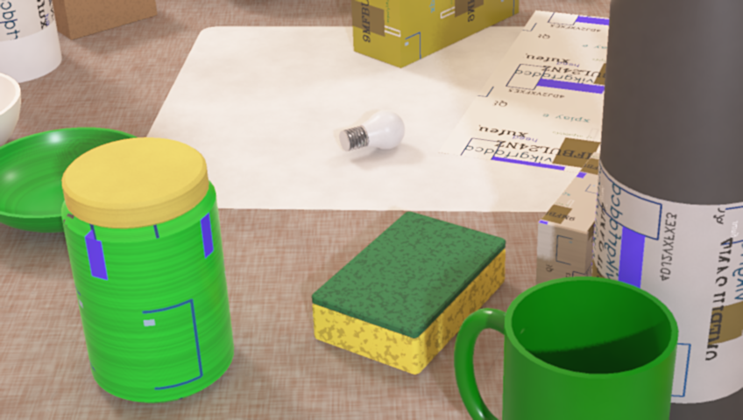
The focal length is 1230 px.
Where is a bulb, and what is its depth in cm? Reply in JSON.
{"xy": [375, 132], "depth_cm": 92.0}
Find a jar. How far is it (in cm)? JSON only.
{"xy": [148, 269], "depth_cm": 63.7}
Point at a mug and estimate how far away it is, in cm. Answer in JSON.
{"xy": [578, 342], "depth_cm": 59.7}
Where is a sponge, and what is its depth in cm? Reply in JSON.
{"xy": [409, 290], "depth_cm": 71.9}
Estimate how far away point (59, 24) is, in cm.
115.5
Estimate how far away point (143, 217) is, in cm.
62.5
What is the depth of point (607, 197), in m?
0.588
